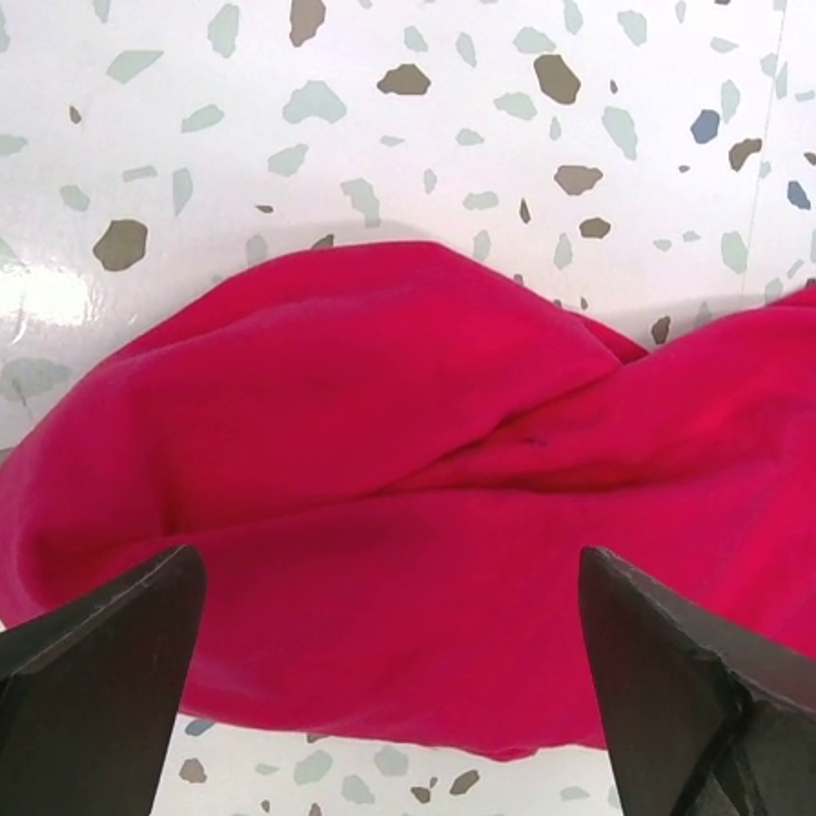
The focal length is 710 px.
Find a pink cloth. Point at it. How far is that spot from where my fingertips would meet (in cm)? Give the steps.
Where the fingertips would meet: pixel (387, 560), depth ≈ 14.8 cm
Pink cloth: pixel (388, 441), depth ≈ 21.9 cm
Ahead = object depth − fingertip depth = 21.9 − 14.8 = 7.1 cm
Right of the fingertips ≈ -0.4 cm
Down from the fingertips ≈ -2.5 cm
Total distance = √(ahead² + right² + down²) = √(7.1² + (-0.4)² + (-2.5)²) = 7.5 cm
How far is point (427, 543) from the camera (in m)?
0.22
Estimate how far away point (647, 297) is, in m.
0.30
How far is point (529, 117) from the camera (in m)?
0.27
